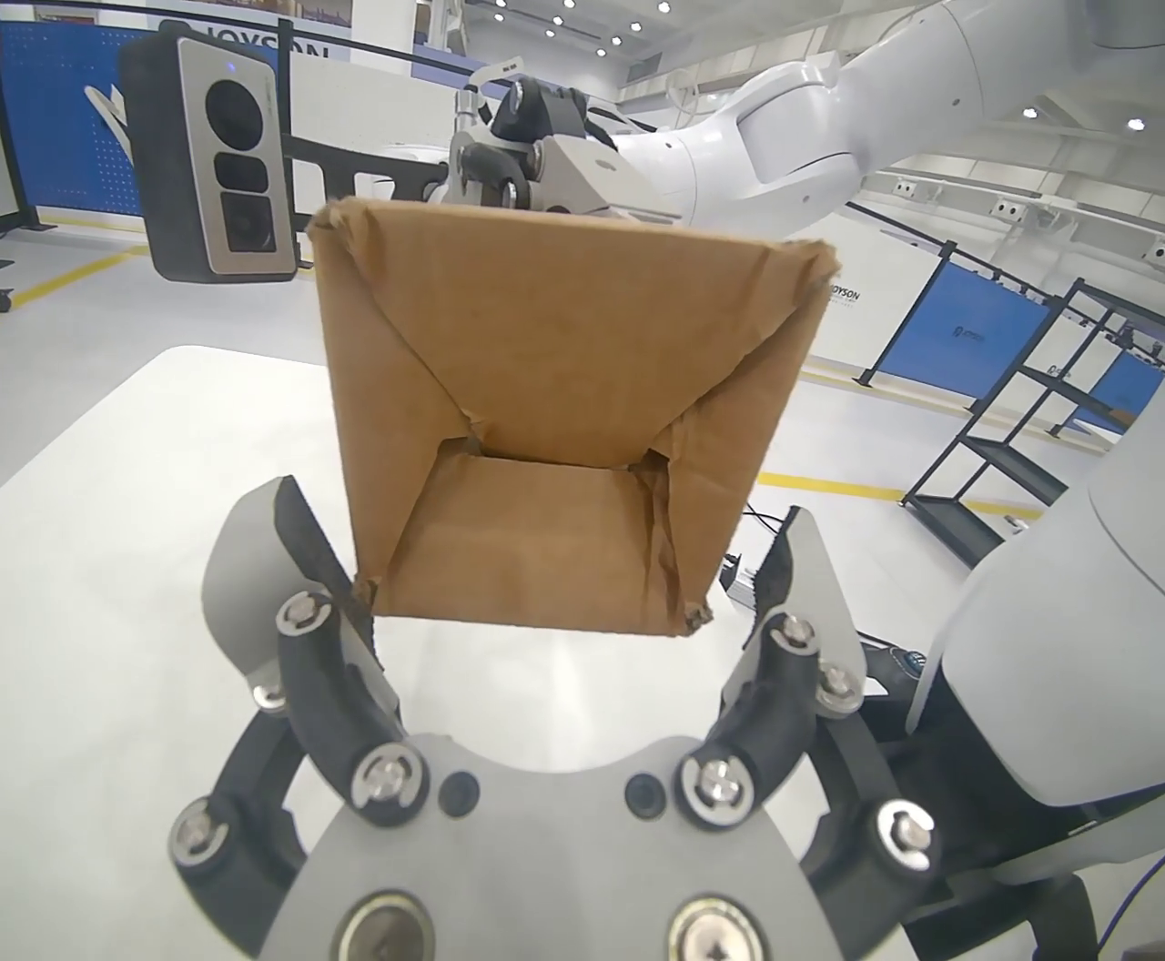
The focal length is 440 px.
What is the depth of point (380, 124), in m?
2.173
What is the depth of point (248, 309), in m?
1.966
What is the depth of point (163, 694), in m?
0.225
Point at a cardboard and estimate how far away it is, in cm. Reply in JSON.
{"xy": [560, 401], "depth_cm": 8.1}
